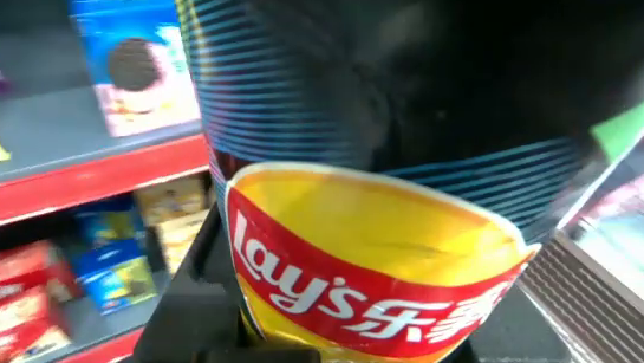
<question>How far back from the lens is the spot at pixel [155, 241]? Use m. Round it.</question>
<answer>0.67</answer>
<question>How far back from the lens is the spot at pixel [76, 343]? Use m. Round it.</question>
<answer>0.63</answer>
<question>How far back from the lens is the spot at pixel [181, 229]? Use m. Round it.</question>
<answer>0.66</answer>
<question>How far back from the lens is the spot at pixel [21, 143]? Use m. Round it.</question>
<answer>0.38</answer>
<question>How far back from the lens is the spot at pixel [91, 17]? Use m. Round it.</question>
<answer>0.31</answer>
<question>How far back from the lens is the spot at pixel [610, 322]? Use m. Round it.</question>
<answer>0.45</answer>
